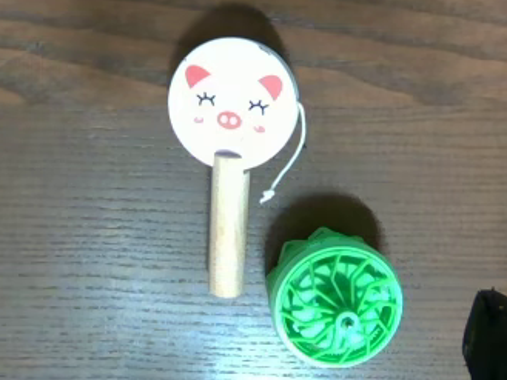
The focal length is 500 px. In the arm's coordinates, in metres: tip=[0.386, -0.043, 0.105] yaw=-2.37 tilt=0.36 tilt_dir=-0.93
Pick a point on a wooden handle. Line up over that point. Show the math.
Wooden handle: at (231, 177)
Going straight down, the gripper lands at: (204, 193)
Error right in the image ≈ 0.010 m
Error up in the image ≈ 0.010 m
Image right, in the arm's axes = (cos(yaw), sin(yaw)) = (cos(-2.37), sin(-2.37)) = (-0.717, -0.697)
Image up, in the arm's axes = (-sin(yaw), cos(yaw)) = (0.697, -0.717)
Move = error right × image right + error up × image up = 0.010 × (-0.717, -0.697) + 0.010 × (0.697, -0.717) = (0.000, -0.014) m
Target = tip + move = (0.386, -0.043) + (0.000, -0.014) = (0.386, -0.057) m
Distance to move = √(0.000² + (-0.014)²) = 0.014 m
Lined up already (within 0.02 m)? 0.014 < 0.02, so yes
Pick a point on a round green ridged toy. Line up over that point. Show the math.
Round green ridged toy: at (333, 286)
Going straight down, the gripper lands at: (204, 193)
Error right in the image ≈ 0.049 m
Error up in the image ≈ -0.031 m
Image right, in the arm's axes = (cos(yaw), sin(yaw)) = (cos(-2.37), sin(-2.37)) = (-0.717, -0.697)
Image up, in the arm's axes = (-sin(yaw), cos(yaw)) = (0.697, -0.717)
Move = error right × image right + error up × image up = 0.049 × (-0.717, -0.697) + (-0.031) × (0.697, -0.717) = (-0.057, -0.012) m
Target = tip + move = (0.386, -0.043) + (-0.057, -0.012) = (0.329, -0.055) m
Distance to move = √((-0.057)² + (-0.012)²) = 0.058 m
Lined up already (within 0.02 m)? 0.058 ≥ 0.02, so no
